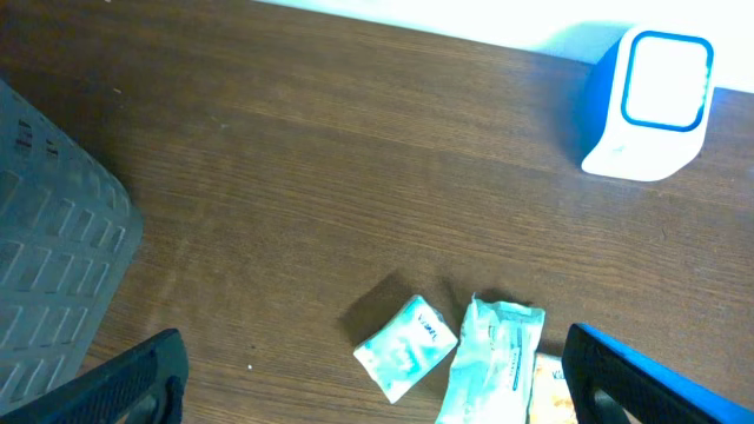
horizontal and vertical TCP correction for the packet at (402, 352) (m; count left and up as positive): (-0.021, -0.171)
forward gap from the jaw tips along the gripper's axis to the packet at (402, 352) (m): 0.162
